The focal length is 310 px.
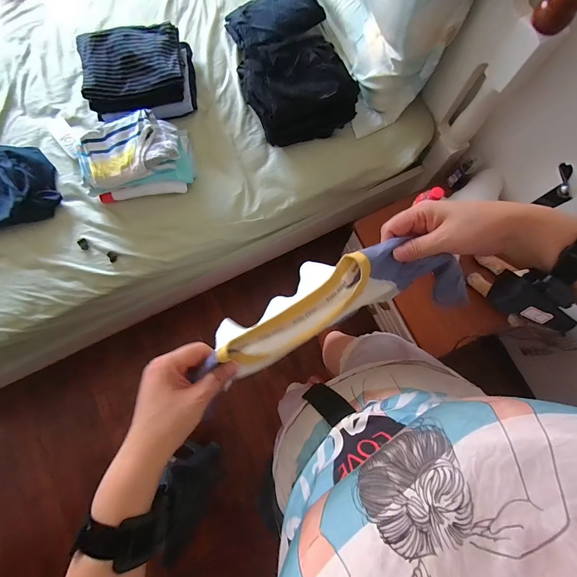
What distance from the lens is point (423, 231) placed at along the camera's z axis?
323mm

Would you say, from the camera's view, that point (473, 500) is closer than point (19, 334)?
Yes

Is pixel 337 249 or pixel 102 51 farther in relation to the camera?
pixel 337 249

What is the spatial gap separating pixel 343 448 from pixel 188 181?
28.64 inches

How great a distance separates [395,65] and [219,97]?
18.11 inches

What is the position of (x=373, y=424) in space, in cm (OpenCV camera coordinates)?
(8.5, 13.6, 30.9)

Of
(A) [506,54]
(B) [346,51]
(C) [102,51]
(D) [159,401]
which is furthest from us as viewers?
(B) [346,51]

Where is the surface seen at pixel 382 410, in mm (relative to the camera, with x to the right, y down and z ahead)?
(96, 125, 316)

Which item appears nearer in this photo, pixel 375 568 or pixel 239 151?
pixel 375 568

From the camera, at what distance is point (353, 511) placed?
0.607 ft

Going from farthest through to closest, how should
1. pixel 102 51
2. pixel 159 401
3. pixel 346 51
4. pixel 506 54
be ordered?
pixel 346 51 > pixel 102 51 > pixel 506 54 > pixel 159 401

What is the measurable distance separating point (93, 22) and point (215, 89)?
42.2 cm

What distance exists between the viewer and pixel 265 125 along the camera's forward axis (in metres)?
0.802

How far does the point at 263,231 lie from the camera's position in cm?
91.4

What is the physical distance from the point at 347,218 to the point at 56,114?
948mm

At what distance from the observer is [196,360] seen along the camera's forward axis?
31.5 centimetres

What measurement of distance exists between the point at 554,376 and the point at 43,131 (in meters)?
1.711

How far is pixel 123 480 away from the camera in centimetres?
25.4

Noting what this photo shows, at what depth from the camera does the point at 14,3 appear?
879 mm

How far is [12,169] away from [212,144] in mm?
498

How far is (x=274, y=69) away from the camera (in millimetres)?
761

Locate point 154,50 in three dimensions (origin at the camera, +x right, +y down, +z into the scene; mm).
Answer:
(-329, -583, 758)

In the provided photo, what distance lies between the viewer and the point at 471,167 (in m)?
0.821
